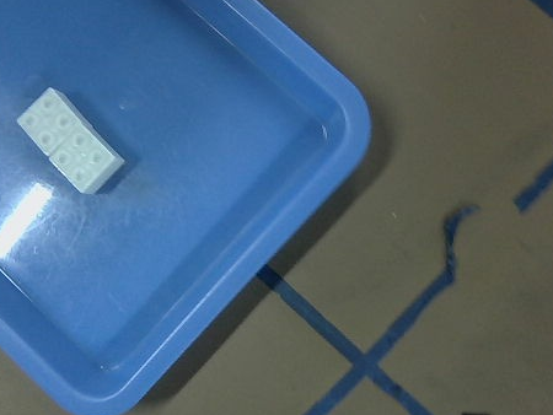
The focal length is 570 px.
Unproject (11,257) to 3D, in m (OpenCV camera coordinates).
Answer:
(-0.180, 0.034, 0.379)

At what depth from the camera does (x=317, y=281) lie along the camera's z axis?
1.192ft

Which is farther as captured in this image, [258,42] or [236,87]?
[236,87]

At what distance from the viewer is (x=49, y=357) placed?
1.155ft

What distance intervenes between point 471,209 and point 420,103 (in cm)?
7.2

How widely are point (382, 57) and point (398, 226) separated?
0.106m

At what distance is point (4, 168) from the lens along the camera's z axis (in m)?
0.381

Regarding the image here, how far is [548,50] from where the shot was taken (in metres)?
0.357

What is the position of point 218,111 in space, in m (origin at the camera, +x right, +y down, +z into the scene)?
(-0.038, -0.063, 0.371)

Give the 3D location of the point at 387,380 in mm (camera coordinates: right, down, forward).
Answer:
(69, 108, 359)

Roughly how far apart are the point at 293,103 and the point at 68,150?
0.146 meters

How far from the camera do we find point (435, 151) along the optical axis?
0.360 metres

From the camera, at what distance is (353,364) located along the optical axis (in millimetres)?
361

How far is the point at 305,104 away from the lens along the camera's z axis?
0.362 metres

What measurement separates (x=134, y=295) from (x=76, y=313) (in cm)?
4.2

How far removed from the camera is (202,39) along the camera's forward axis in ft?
1.221

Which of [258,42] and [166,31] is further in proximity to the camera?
[166,31]

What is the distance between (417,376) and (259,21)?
0.235 metres

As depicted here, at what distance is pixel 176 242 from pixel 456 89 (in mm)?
200

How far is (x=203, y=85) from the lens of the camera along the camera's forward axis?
1.220 ft
